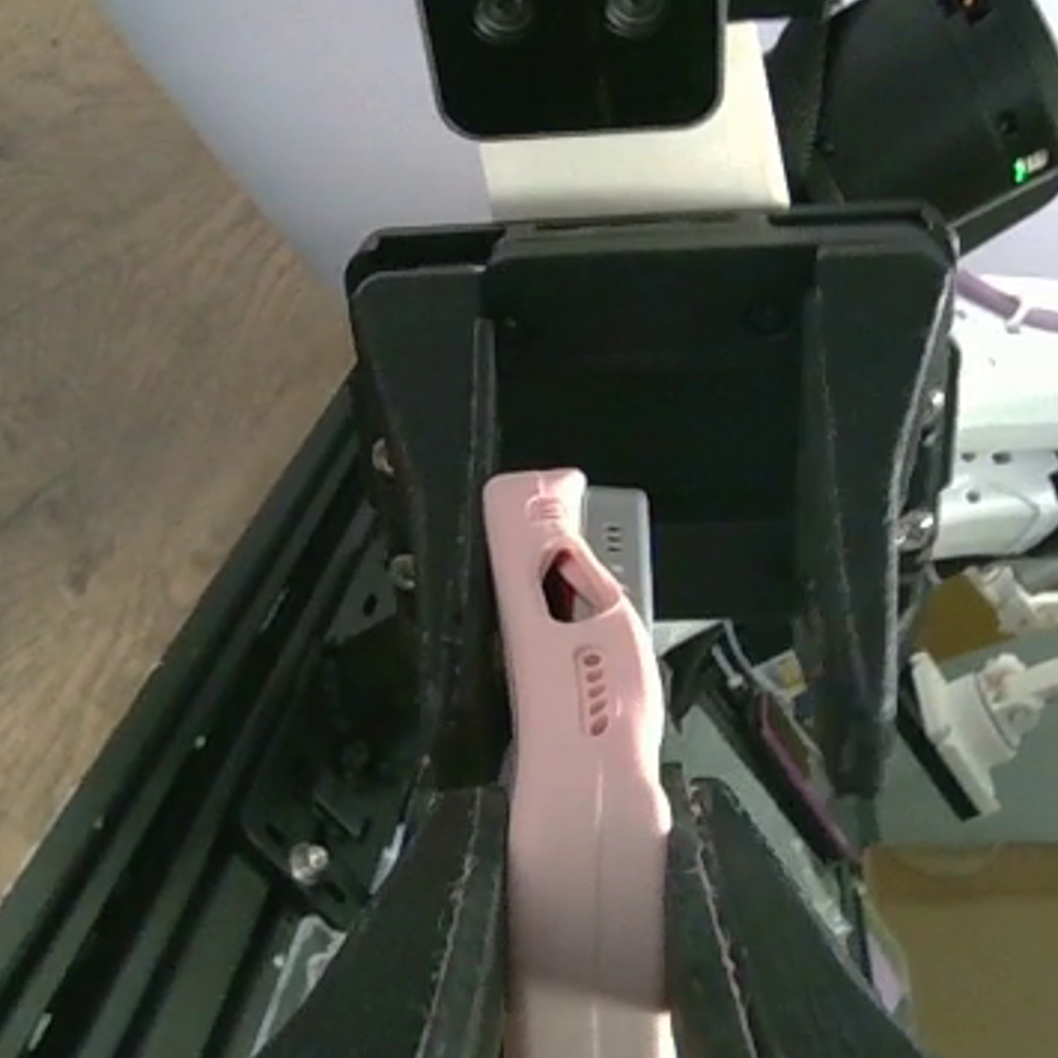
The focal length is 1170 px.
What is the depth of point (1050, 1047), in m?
3.075
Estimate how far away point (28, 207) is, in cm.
51.9
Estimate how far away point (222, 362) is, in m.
0.586
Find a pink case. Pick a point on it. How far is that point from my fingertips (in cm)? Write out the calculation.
Where the fingertips would meet: at (582, 853), depth ≈ 9.5 cm
Pink case: at (585, 1014), depth ≈ 8.4 cm
Ahead = object depth - fingertip depth = 8.4 - 9.5 = -1.1 cm
Right of the fingertips ≈ 0.0 cm
Down from the fingertips ≈ 0.8 cm
Distance = sqrt(ahead^2 + right^2 + down^2) = sqrt((-1.1)^2 + 0.0^2 + 0.8^2) = 1.4 cm
